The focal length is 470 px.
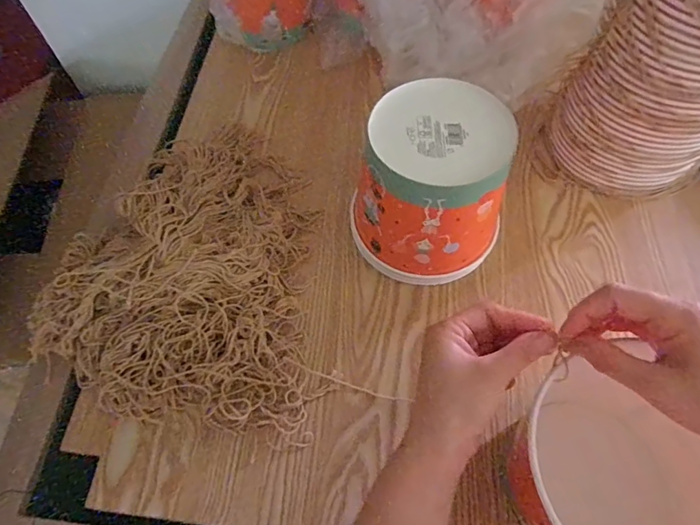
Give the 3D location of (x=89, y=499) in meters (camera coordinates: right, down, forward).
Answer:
(-0.227, 0.205, 0.405)

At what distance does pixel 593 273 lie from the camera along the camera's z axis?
1.657ft

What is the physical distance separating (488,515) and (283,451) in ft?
0.595

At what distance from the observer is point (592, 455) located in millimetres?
423

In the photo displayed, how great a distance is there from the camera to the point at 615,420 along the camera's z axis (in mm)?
427

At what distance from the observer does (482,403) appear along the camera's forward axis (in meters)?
0.306

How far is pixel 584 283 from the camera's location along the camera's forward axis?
0.499 meters

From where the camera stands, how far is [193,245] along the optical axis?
46.4cm

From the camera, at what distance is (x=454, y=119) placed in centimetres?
42.8

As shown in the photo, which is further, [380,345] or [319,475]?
[380,345]

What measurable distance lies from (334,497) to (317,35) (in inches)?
23.62

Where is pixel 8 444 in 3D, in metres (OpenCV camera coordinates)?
(-0.318, 0.168, 0.427)

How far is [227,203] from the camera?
510 millimetres

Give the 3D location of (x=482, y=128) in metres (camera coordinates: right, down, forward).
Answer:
(0.117, -0.119, 0.417)

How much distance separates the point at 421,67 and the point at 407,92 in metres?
0.191

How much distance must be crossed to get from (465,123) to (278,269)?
0.235 metres

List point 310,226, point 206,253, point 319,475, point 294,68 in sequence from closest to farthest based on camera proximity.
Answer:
point 319,475
point 206,253
point 310,226
point 294,68

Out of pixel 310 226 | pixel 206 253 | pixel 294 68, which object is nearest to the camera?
pixel 206 253

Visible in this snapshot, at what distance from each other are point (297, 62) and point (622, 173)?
44.2cm

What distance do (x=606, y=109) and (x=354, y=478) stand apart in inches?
17.10

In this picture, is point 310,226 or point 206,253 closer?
point 206,253

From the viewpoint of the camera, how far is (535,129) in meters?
0.590

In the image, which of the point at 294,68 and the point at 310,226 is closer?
the point at 310,226
